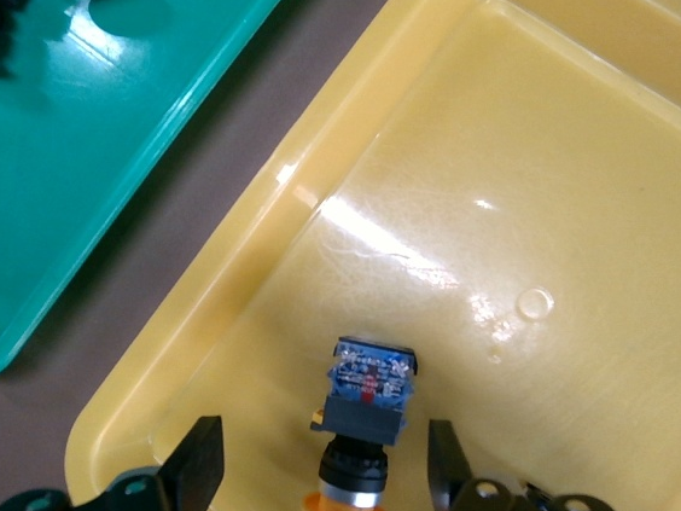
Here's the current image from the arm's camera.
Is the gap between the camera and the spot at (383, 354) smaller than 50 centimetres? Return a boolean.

true

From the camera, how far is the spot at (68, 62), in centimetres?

Estimated at 25.8 centimetres.

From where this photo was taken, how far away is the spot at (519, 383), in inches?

It's about 8.2 inches away.

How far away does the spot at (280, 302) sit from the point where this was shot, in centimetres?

Somewhere near 22.8 centimetres.

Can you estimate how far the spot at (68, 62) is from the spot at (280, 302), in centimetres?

approx 17.5 centimetres

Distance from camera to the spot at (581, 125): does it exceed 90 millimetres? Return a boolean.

true

